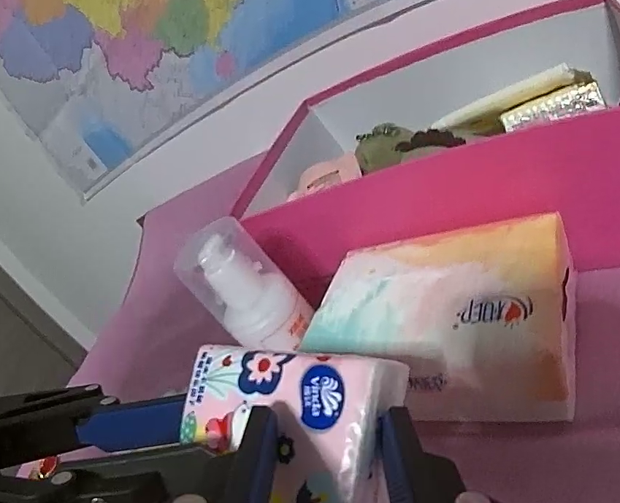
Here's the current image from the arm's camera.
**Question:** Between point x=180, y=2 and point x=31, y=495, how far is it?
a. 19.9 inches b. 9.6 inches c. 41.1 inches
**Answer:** a

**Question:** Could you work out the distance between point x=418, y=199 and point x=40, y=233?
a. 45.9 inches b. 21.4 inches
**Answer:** a

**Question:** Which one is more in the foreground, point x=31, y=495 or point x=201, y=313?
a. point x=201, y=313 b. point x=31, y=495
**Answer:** b

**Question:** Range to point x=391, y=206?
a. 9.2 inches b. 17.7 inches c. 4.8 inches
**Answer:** a

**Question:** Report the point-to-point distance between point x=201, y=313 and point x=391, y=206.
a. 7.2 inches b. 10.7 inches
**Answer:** b

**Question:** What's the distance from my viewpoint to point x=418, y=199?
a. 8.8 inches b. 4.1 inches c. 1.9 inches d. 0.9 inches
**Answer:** a

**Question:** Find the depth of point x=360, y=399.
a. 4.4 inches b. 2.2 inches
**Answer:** a

